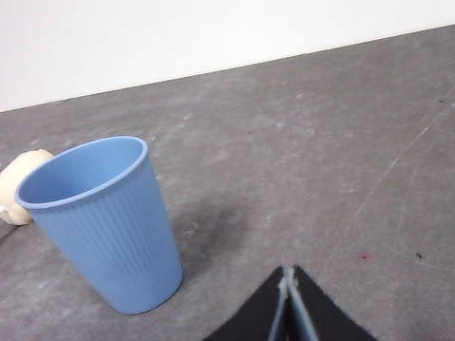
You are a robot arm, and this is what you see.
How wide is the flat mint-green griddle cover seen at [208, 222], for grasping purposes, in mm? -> This image doesn't seem to have a flat mint-green griddle cover in it.
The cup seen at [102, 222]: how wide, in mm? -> Roughly 69 millimeters
